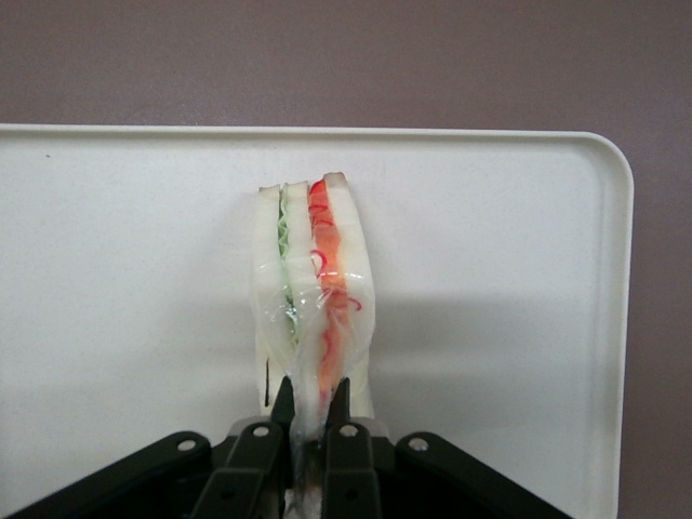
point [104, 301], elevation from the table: 0.00 m
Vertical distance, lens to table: 0.24 m
